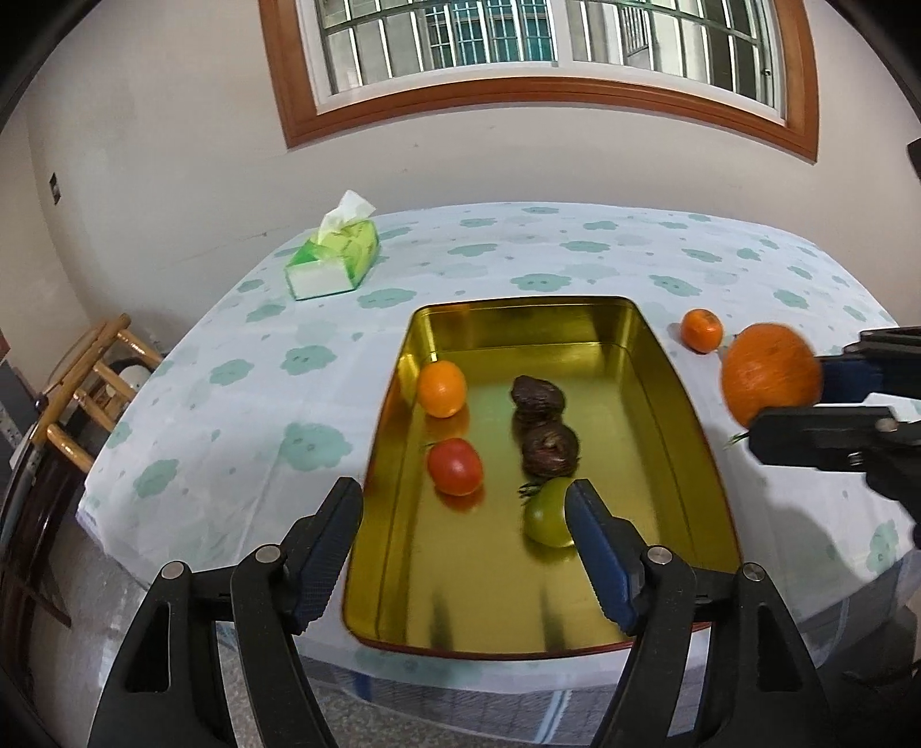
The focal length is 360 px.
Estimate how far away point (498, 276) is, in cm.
39.6
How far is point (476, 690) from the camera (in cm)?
12.4
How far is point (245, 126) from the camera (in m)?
0.670
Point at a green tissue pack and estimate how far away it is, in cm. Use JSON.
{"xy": [334, 260], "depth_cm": 39.2}
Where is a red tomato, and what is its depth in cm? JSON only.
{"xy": [455, 468], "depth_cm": 19.2}
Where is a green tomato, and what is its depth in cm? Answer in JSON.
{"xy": [545, 521], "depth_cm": 16.1}
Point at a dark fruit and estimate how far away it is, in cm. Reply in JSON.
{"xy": [551, 445], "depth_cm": 19.5}
